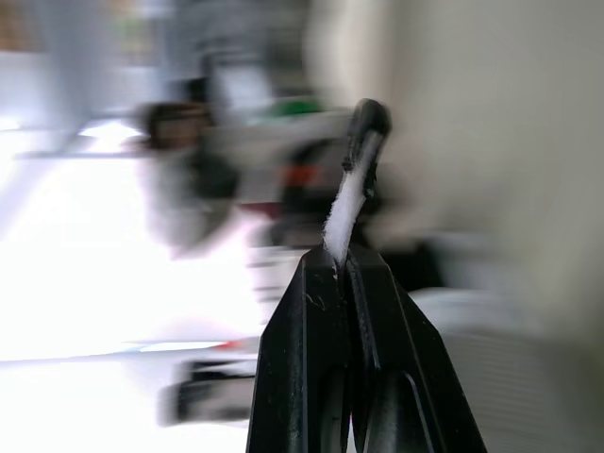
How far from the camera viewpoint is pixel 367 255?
0.080 metres

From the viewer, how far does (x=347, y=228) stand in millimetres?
85

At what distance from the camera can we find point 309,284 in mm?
71

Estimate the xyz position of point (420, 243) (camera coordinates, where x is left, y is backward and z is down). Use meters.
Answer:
(-0.046, -0.147, 0.007)

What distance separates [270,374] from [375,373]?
0.017m

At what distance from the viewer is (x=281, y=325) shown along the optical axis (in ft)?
0.215

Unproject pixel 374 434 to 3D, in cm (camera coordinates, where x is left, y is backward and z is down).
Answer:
(-1.2, -6.2, 3.5)

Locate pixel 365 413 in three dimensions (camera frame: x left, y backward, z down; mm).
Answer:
(-10, -62, 31)

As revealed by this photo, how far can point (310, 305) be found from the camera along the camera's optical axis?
6.7 cm

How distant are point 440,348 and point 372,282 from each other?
1.6cm

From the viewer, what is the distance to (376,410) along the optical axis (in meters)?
0.061

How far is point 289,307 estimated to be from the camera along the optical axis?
69mm

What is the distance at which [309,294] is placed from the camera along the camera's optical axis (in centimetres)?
6.9

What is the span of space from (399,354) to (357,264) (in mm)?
21

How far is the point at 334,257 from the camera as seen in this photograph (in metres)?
0.081
